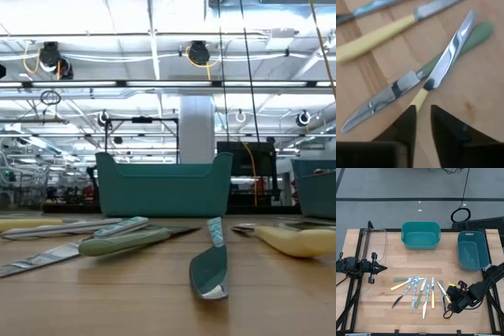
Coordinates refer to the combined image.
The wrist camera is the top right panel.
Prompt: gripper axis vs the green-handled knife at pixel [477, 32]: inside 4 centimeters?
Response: No.

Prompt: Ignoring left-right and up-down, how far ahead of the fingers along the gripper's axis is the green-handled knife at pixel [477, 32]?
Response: Close to 9 centimeters.

